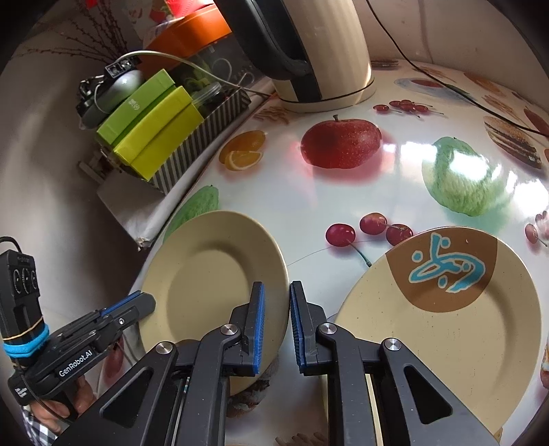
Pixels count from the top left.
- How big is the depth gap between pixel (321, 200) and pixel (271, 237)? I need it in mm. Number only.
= 25
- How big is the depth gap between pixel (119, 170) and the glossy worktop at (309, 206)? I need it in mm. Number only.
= 370
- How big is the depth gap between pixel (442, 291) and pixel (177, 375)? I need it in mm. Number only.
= 26
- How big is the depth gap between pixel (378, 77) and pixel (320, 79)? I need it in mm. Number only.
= 44
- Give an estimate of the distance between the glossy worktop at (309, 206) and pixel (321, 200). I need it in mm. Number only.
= 11
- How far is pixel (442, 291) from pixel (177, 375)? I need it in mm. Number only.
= 136
